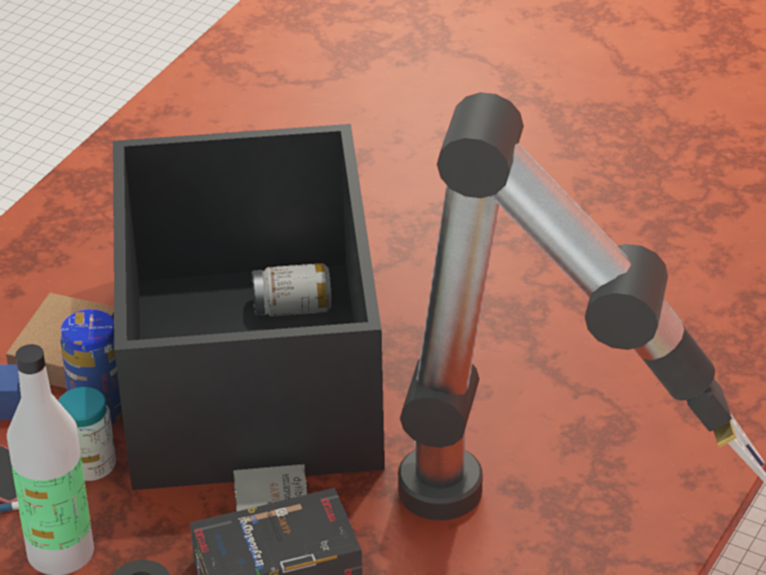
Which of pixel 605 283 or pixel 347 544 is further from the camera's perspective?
pixel 347 544

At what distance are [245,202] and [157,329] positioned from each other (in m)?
0.197

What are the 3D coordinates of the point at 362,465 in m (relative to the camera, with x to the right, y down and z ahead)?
(-0.024, 0.210, 2.665)

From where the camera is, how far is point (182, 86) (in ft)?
10.816

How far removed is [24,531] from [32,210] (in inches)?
26.15

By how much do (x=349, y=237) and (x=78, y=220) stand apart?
0.447 metres

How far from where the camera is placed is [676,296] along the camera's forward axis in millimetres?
2910

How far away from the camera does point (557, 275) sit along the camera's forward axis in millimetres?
2947

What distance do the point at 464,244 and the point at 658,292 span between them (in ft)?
0.685

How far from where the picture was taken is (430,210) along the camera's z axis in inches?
120.43

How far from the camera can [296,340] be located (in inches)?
99.68

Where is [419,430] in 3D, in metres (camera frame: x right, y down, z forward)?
(0.041, 0.161, 2.529)

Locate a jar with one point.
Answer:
[292,290]

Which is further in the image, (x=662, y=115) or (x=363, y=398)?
(x=662, y=115)

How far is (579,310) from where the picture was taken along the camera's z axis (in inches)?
113.82

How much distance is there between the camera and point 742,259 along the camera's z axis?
9.731ft

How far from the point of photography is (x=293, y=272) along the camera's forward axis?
2858 mm

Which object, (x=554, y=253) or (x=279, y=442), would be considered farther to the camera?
(x=279, y=442)
